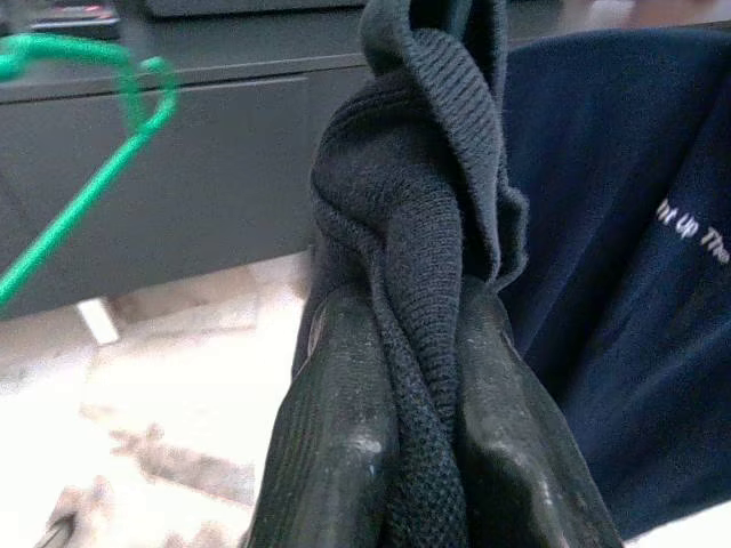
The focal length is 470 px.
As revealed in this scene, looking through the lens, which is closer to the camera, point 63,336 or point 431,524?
point 431,524

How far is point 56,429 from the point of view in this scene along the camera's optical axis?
29.26 inches

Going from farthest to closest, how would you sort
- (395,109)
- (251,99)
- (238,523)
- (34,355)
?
(34,355) → (238,523) → (251,99) → (395,109)

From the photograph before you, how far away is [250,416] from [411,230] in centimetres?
80.5

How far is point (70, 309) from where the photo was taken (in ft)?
2.95

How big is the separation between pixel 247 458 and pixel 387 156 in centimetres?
77.3

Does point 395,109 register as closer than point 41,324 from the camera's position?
Yes

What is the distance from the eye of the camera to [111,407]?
2.558 ft

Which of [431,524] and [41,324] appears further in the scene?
[41,324]

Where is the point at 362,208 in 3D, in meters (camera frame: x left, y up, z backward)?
(0.002, 0.011, -0.084)

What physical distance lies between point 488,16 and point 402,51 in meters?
0.02

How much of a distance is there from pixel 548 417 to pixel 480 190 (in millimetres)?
35

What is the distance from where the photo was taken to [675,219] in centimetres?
27.2

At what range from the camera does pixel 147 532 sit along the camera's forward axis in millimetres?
658

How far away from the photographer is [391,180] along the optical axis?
0.08 m

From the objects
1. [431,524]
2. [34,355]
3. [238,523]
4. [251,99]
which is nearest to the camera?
[431,524]

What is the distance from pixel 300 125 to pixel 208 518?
58.8 centimetres

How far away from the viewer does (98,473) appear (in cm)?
70.5

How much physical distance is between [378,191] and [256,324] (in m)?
0.89

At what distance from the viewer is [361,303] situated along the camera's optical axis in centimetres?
7.1

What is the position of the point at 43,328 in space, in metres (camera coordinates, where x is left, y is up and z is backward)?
(0.620, -0.110, -0.866)

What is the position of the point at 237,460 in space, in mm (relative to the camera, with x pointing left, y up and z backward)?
(218, -310, -747)

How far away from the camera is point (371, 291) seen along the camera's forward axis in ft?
0.24
